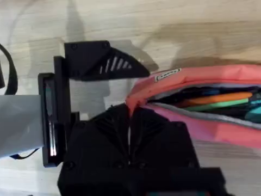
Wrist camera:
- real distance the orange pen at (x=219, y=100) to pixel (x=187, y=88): 4.2 centimetres
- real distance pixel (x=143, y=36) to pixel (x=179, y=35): 5.4 centimetres
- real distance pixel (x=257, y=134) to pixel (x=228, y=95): 5.8 centimetres
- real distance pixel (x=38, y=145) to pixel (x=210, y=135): 18.9 centimetres
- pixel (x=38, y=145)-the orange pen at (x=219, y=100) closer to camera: pixel (x=38, y=145)
